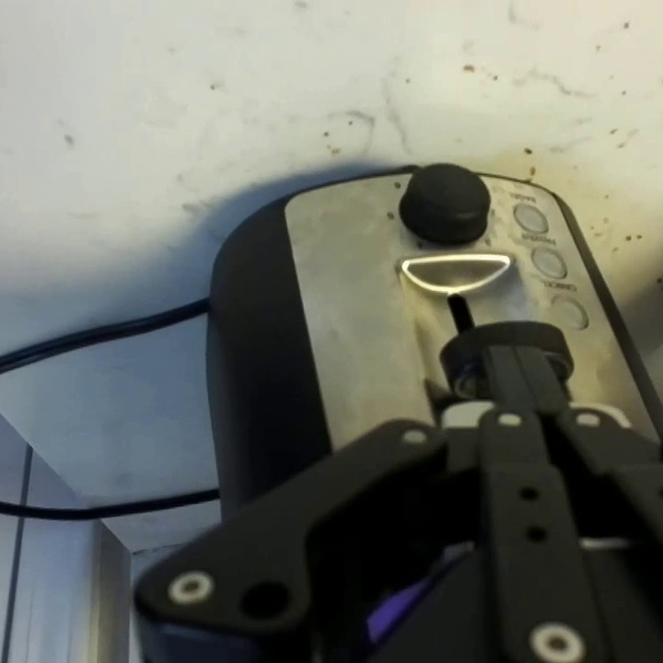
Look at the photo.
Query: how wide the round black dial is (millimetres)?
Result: 28 mm
